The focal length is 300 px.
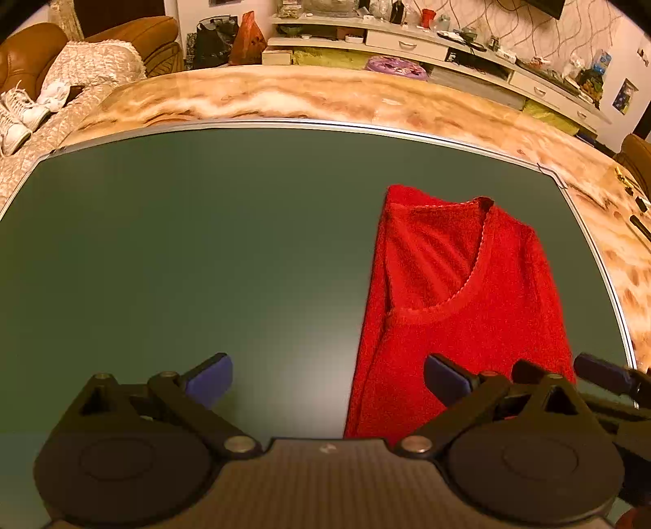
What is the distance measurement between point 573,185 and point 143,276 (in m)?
0.599

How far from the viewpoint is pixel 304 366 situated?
187 millimetres

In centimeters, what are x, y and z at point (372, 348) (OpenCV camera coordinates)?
(2.7, 4.3, 18.8)

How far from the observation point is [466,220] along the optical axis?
229 mm

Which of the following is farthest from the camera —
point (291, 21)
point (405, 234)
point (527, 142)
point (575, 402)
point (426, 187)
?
point (291, 21)

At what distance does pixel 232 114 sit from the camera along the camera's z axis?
1.178 ft

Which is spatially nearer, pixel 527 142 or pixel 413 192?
pixel 413 192

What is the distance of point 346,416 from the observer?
173mm

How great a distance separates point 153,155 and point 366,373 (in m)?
0.319

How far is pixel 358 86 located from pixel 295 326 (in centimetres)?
42.9

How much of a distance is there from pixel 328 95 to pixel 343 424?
17.27 inches

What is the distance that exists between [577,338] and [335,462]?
28.5 centimetres

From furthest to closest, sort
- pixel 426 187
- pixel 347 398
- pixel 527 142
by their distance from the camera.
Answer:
pixel 527 142 > pixel 426 187 > pixel 347 398

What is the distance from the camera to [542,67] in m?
1.256

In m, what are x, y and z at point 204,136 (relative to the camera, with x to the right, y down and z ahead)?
(-0.146, -0.168, 0.301)

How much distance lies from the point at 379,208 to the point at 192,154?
208 millimetres

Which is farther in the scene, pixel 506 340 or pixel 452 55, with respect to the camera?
pixel 452 55

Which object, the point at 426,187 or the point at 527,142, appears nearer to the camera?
the point at 426,187

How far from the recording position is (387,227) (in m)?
0.238

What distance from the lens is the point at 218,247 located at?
226mm

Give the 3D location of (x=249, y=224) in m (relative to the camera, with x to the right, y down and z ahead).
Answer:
(-0.067, -0.046, 0.240)

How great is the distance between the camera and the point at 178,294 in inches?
7.98

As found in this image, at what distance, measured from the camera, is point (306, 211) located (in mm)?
252
